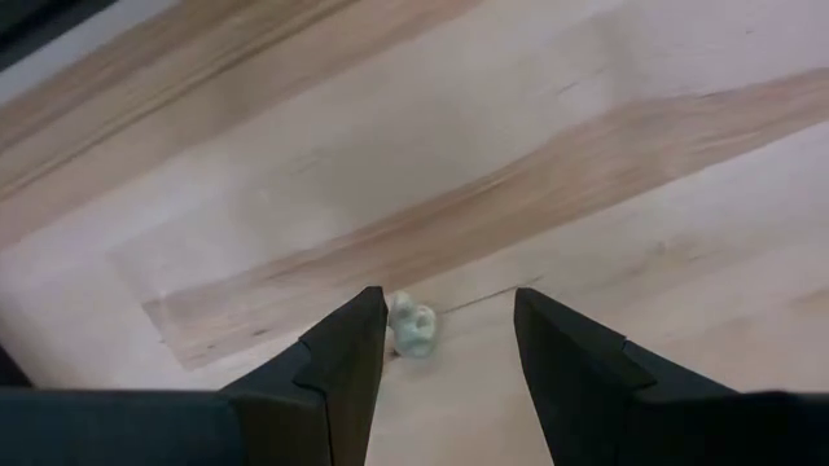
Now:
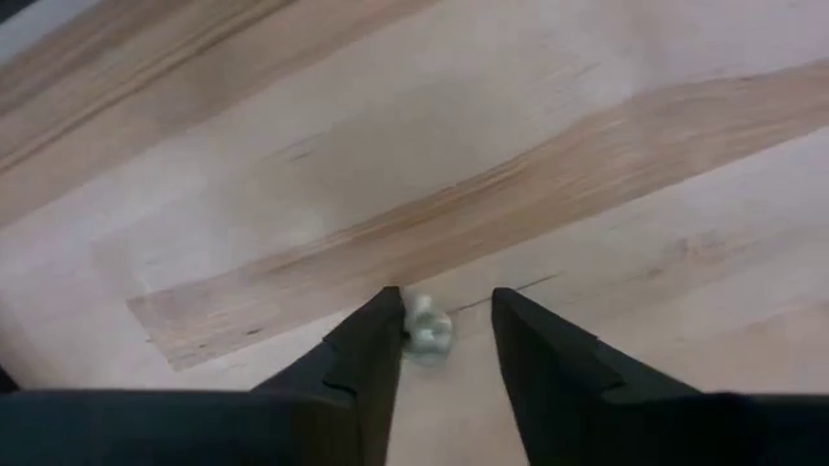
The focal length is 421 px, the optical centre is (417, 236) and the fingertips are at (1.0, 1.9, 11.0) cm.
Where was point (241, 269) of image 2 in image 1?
[250, 272]
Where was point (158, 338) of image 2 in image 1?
[170, 339]
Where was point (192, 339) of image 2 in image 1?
[201, 340]
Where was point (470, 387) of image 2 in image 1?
[461, 381]
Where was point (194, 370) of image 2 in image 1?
[205, 370]
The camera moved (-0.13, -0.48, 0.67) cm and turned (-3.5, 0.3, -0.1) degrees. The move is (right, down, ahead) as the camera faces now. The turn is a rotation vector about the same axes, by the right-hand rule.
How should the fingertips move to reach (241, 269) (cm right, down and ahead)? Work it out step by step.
In image 1: (250, 272)
Lens distortion: small
With the camera's turn undone = (250, 272) rotated by (3.5, -0.3, 0.1) degrees = (248, 246)
Disparity in y = 246 - 269 = -23 px
Pixels from centre = 246 - 236 = 10 px
Depth = (focal length × move down - pixels from centre × move ahead) / disparity = (421 × (-0.48) - 10 × 0.67) / (-23) = (-202.08 - 6.7) / (-23) = -208.78 / (-23) = 9.1 cm
Right of the camera = (x - centre x) × depth / focal length = (241 - 417) × 9.1 / 421 = -3.8 cm
Down from the camera = (y - centre y) × depth / focal length = (269 - 236) × 9.1 / 421 = 0.7 cm
From the fingertips = (right, down, depth) - fingertips = (-3.8, 0.7, 9.1) - (1.0, 1.9, 11.0) = (-4.8, -1.2, -1.9) cm
Between the fingers? maybe
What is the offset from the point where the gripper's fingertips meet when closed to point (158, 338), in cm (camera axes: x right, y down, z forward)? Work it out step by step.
In image 1: (170, 339)
Lens distortion: small
With the camera's turn undone = (170, 339) rotated by (3.5, -0.3, 0.1) degrees = (170, 312)
Disparity in y = 312 - 338 = -26 px
Pixels from centre = 312 - 236 = 76 px
Depth = (focal length × move down - pixels from centre × move ahead) / disparity = (421 × (-0.48) - 76 × 0.67) / (-26) = (-202.08 - 50.92) / (-26) = -253 / (-26) = 9.7 cm
Right of the camera = (x - centre x) × depth / focal length = (158 - 417) × 9.7 / 421 = -6.0 cm
Down from the camera = (y - centre y) × depth / focal length = (338 - 236) × 9.7 / 421 = 2.4 cm
From the fingertips = (right, down, depth) - fingertips = (-6.0, 2.4, 9.7) - (1.0, 1.9, 11.0) = (-7.0, 0.5, -1.3) cm
Between the fingers? no
